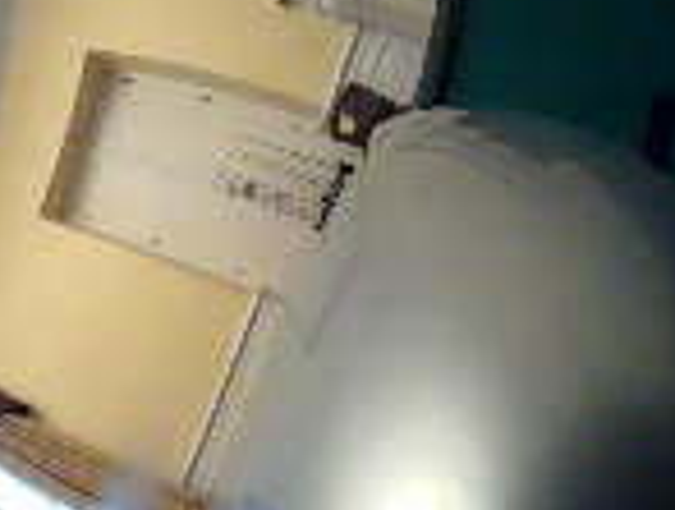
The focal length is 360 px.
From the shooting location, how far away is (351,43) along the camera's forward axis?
8.943ft

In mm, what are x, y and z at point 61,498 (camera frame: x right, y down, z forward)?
(-1549, 1491, 1366)

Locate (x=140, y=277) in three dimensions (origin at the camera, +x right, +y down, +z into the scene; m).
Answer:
(-1.449, 0.146, 2.374)

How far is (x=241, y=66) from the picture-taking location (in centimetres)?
259.9

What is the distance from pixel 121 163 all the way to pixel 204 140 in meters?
0.745

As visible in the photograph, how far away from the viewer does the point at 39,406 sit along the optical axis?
1.773m

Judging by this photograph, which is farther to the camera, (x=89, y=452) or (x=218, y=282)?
(x=218, y=282)

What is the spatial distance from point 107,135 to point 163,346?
194.1 centimetres

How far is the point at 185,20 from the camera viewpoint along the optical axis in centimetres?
246.7

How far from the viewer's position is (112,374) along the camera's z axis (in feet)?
6.772

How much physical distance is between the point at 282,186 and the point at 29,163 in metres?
2.189

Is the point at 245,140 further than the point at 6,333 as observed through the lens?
Yes

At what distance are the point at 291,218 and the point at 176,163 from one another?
3.519ft

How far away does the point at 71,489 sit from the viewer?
4.706 feet

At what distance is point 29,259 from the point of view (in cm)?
211.3

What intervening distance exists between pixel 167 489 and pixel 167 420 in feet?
1.633

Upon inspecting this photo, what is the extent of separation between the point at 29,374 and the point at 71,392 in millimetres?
389

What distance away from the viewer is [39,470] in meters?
1.400

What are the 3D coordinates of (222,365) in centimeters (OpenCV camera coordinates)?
(-78.0, 78.1, 234.8)

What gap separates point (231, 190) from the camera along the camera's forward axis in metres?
2.861

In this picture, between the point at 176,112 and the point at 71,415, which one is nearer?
the point at 71,415
